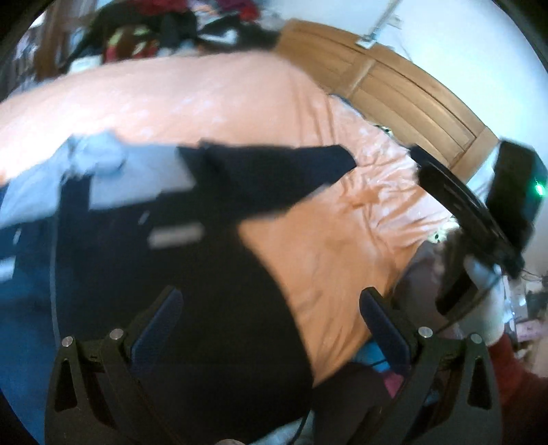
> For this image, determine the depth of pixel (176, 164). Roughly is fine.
14 inches
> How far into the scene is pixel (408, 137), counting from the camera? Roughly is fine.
30 inches
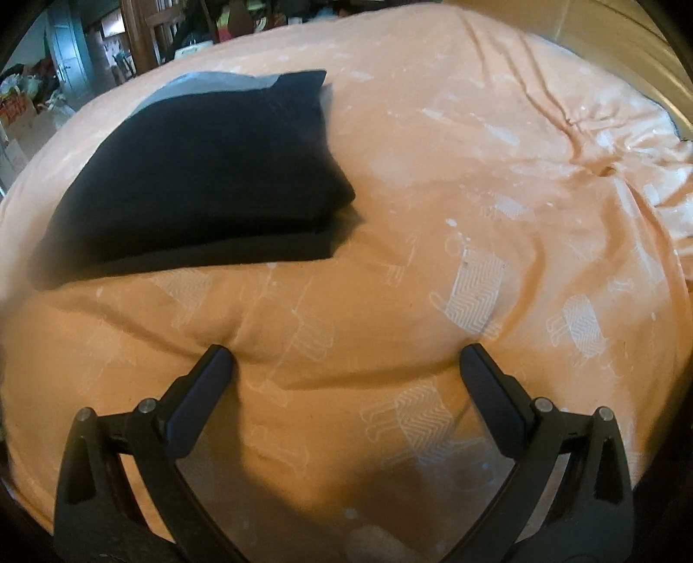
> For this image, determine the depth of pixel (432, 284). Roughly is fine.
5 inches
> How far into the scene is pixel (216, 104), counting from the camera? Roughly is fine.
7 inches
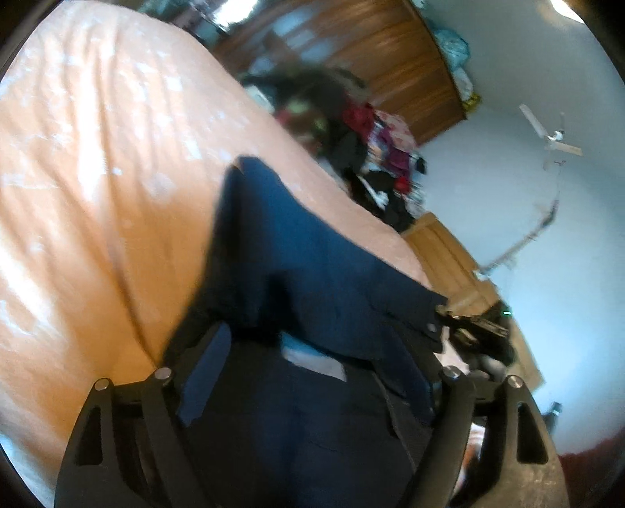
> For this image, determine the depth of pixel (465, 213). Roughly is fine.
60 inches
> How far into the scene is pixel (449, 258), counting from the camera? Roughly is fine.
56 inches
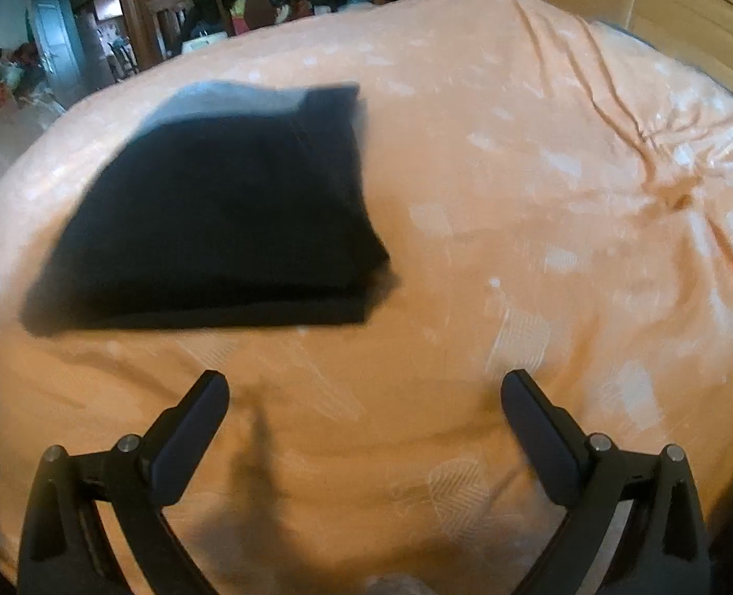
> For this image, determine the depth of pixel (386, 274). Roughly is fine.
7 inches
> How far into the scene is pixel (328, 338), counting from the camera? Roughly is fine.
6 inches
